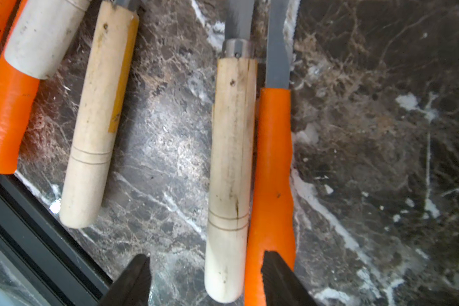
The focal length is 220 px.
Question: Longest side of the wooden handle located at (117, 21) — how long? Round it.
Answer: Roughly 13 centimeters.

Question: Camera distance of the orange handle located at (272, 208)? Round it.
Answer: I'd say 12 centimeters.

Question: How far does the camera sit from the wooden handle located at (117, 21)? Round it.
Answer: Approximately 12 centimeters.

